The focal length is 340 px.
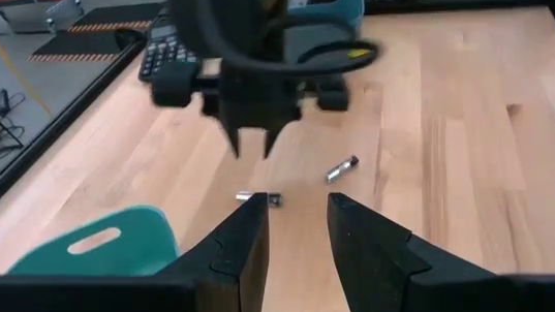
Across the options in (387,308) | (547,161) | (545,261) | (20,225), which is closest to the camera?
(387,308)

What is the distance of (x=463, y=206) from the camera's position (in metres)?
0.326

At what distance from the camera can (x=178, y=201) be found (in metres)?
0.393

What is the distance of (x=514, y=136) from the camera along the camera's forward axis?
1.223ft

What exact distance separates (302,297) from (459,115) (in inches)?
11.37

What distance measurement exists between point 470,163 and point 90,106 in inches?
23.14

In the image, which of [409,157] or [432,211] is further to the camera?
[409,157]

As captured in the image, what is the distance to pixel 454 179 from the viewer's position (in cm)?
35.0

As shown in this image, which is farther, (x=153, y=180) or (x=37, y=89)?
(x=37, y=89)

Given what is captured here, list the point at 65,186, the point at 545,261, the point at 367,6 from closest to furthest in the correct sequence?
1. the point at 545,261
2. the point at 65,186
3. the point at 367,6

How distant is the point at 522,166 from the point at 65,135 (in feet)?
2.050

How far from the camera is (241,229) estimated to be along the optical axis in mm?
78

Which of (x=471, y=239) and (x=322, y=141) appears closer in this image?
(x=471, y=239)

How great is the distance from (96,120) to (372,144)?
0.441 meters

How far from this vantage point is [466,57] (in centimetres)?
48.6

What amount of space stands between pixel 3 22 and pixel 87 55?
1844 mm

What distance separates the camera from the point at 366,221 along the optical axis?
84 mm

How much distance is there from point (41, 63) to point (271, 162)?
3582mm

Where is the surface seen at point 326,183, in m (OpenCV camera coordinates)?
(0.054, 0.030, 0.375)

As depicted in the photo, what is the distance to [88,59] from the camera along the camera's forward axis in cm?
292.8

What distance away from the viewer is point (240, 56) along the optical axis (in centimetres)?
21.5

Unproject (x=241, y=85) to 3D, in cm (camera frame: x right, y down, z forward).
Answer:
(-2.7, -5.2, 24.7)

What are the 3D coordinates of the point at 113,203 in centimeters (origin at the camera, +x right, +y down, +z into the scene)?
(-20.4, 5.8, 41.0)
